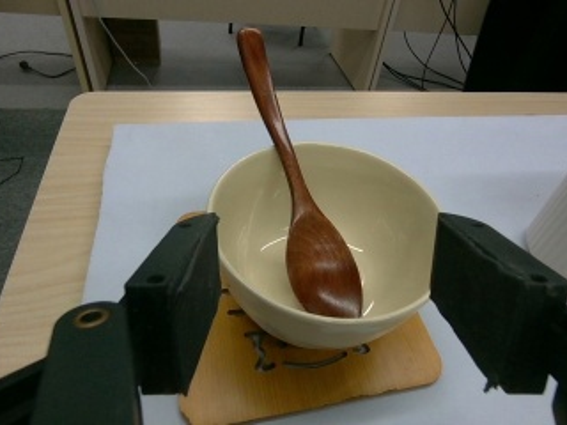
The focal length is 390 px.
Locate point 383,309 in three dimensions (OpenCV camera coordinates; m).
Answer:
(0.054, 0.053, 0.207)

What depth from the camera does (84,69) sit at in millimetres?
1500

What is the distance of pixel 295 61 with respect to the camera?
2.090 metres

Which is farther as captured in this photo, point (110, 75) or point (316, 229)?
point (110, 75)

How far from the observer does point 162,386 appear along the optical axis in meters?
0.072

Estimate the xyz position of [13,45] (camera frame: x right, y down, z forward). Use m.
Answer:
(-1.292, -0.801, 1.863)

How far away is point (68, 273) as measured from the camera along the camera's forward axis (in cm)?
25.4

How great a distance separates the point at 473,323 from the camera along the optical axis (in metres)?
0.081

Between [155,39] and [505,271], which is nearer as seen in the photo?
[505,271]

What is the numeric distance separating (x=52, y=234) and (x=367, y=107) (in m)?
0.348

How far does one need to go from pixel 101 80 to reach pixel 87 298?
163.9cm

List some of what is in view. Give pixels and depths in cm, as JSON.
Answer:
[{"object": "brown wooden spoon", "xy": [319, 254], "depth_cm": 20.3}, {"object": "wooden coaster", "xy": [310, 372], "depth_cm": 19.9}]

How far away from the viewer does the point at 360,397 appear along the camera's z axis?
0.640ft

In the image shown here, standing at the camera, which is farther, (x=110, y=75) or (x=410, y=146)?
(x=110, y=75)

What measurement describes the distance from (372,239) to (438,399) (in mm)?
95

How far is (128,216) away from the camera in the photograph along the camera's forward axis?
0.889 ft

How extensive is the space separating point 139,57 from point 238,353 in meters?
1.950

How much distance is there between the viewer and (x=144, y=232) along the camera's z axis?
262 mm
